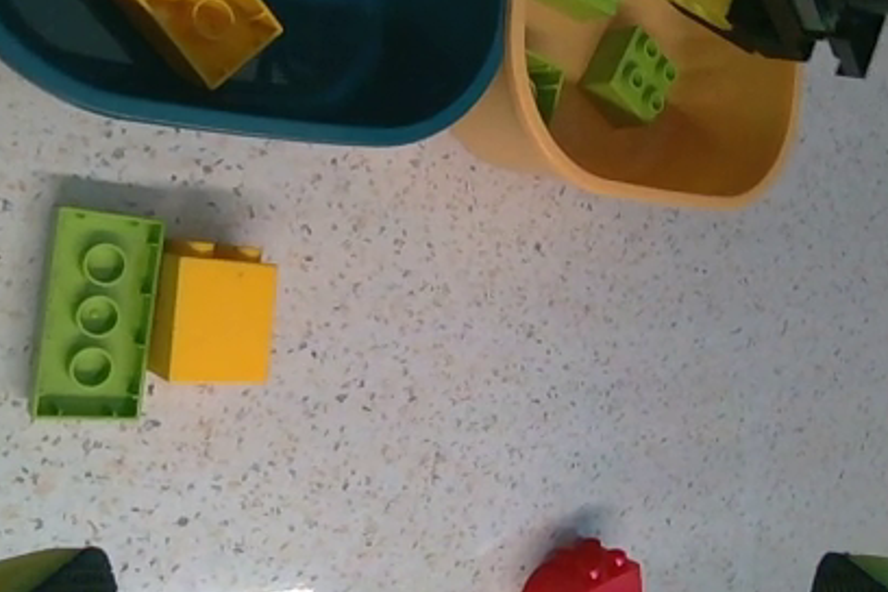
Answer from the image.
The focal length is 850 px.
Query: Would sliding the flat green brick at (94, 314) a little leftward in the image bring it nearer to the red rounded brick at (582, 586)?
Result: no
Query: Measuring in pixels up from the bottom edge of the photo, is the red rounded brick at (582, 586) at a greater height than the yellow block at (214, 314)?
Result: no
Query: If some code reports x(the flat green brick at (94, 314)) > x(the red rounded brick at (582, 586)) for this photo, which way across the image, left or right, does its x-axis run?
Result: left
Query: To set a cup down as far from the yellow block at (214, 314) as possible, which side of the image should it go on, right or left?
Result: right
